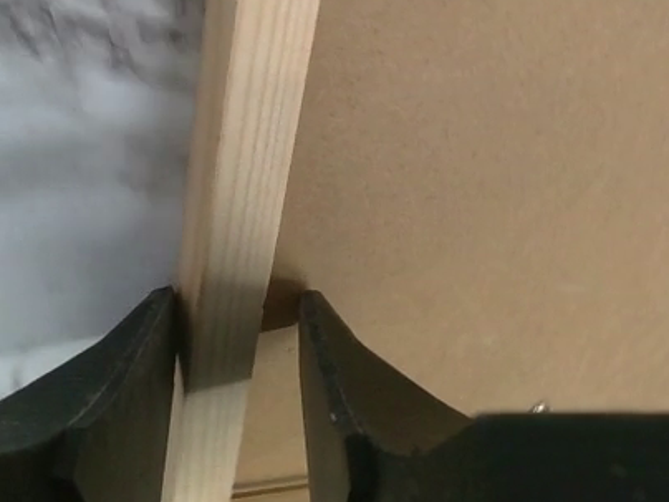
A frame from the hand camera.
Looking at this photo, would you say the surface at (9, 91) is nearer to the camera than the surface at (522, 305)? Write 1 for yes and 0 for no.
Answer:
1
Looking at this photo, would you say the surface at (393, 93) is nearer to the camera than the surface at (42, 100)? Write 1 for yes and 0 for no.
Answer:
0
Looking at this photo, would you say the surface at (623, 304) is nearer to the camera than the surface at (81, 216)? Write 1 for yes and 0 for no.
Answer:
0
distance from camera to the surface at (325, 58)? Tell me briefly.
Answer:
Maybe 5.1 inches.
